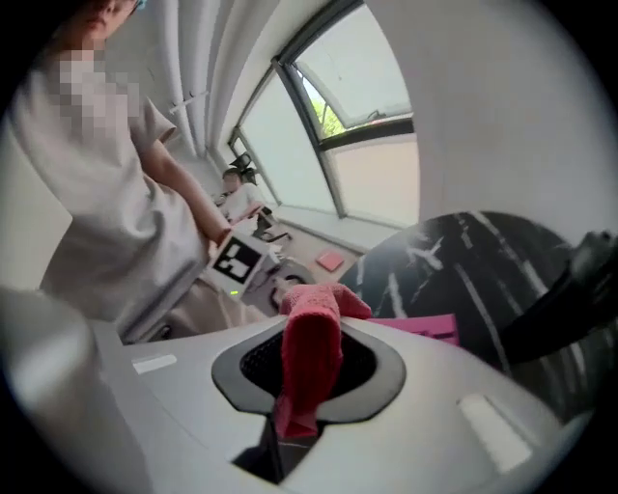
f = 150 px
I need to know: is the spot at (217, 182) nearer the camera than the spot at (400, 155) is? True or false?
false
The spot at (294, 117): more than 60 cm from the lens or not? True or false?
true
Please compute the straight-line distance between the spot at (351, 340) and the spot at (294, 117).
171 cm
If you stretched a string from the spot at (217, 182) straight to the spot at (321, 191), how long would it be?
245 cm
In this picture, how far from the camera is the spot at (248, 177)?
158 cm
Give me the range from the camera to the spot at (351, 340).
7 cm
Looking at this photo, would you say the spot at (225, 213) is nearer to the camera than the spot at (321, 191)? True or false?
true
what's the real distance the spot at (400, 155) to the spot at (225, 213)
168 cm
